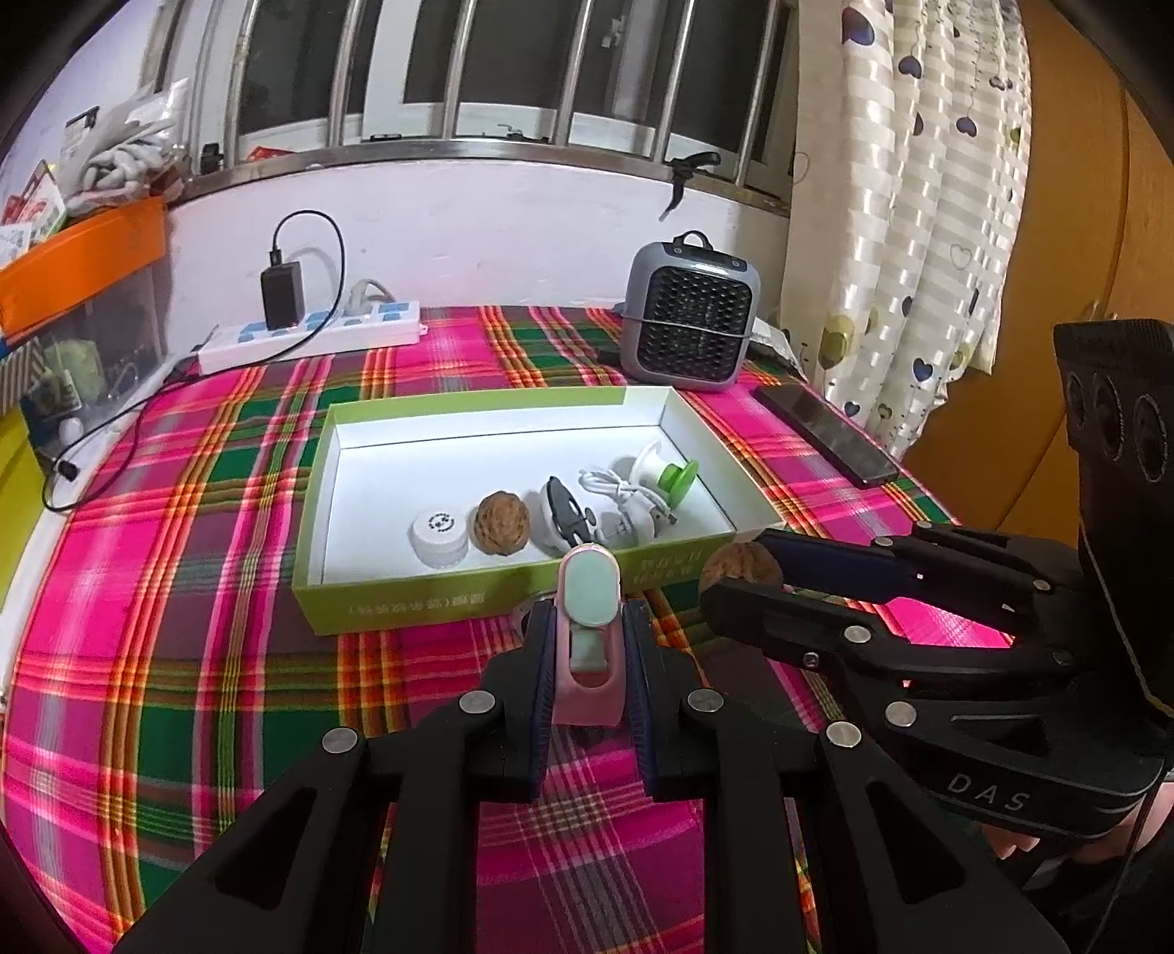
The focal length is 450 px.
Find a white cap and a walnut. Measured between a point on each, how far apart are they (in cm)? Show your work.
White cap: pixel (439, 538), depth ~ 20.0 cm
Walnut: pixel (502, 522), depth ~ 20.7 cm
Gap across the image ~ 3.0 cm
Depth gap = 20.7 - 20.0 = 0.7 cm
Total distance = sqrt(gap across the image**2 + depth gap**2) = sqrt(3.0**2 + 0.7**2) = 3.1 cm
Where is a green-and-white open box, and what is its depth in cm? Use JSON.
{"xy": [411, 613], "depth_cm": 17.5}
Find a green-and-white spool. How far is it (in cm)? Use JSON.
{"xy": [671, 472], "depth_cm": 25.7}
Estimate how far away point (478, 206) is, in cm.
44.2
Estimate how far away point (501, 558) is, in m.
0.22
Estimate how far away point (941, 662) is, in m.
0.07
